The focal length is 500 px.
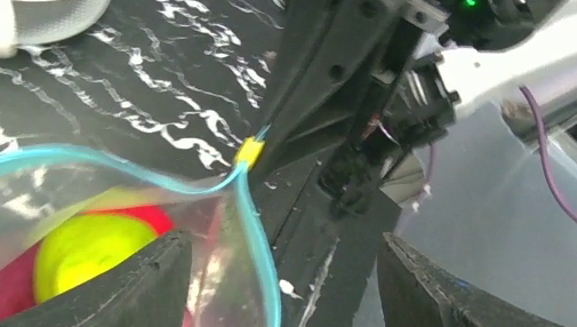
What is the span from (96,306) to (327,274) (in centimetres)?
46.6

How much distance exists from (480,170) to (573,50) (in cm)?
30.3

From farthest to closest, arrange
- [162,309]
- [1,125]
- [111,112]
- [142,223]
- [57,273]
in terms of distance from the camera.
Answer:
[111,112] → [1,125] → [142,223] → [57,273] → [162,309]

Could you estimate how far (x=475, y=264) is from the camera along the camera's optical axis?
2.152 ft

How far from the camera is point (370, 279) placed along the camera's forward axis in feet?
1.836

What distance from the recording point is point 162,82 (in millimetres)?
530

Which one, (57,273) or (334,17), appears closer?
(334,17)

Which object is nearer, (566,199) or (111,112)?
(111,112)

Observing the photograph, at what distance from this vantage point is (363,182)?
596 millimetres

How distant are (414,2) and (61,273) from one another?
231 millimetres

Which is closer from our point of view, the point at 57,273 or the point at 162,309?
the point at 162,309

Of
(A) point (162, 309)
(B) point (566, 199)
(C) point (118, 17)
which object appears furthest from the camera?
(B) point (566, 199)

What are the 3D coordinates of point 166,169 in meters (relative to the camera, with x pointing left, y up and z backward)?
(0.121, -0.007, -0.492)

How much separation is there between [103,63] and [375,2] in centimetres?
36.6

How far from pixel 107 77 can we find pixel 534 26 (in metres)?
0.386

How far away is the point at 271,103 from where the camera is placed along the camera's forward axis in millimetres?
246

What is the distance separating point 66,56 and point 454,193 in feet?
1.690

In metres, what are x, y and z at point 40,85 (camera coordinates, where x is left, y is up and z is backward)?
(0.232, 0.073, -0.464)

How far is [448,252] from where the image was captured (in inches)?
25.20

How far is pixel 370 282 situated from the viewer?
0.557 meters

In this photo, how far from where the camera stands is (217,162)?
52.4 cm

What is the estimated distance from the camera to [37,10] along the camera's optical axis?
47.9cm

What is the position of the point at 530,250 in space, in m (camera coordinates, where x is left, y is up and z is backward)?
(-0.361, -0.131, -0.727)
